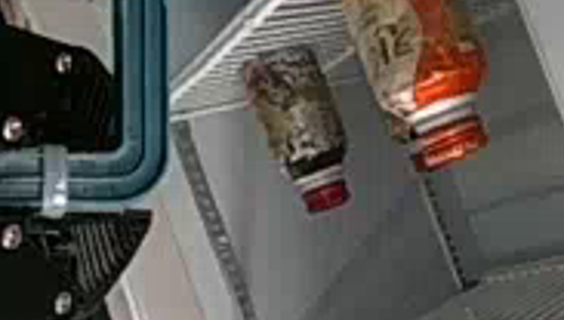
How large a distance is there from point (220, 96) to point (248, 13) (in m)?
0.21

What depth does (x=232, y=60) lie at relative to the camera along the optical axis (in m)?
0.55

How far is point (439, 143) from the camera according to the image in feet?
1.22

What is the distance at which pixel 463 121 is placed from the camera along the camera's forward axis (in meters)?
0.37

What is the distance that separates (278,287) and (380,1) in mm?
389

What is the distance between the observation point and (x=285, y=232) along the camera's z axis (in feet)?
2.31

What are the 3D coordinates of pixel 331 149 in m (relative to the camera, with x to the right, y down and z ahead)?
(0.041, -0.009, 0.541)

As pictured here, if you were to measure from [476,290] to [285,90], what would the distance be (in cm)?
37.4

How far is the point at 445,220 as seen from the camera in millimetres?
813

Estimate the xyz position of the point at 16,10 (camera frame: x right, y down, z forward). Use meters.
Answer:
(-0.243, -0.138, 0.652)

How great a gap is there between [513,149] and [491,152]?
0.117 ft

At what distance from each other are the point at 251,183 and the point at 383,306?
0.21 meters

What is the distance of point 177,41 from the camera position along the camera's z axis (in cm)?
71.2

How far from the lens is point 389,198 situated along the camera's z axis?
0.79 meters

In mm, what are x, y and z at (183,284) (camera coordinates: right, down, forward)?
(-90, 118, 637)

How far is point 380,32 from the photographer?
1.205ft

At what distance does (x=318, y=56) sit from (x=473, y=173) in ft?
0.96

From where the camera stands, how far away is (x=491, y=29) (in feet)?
2.34
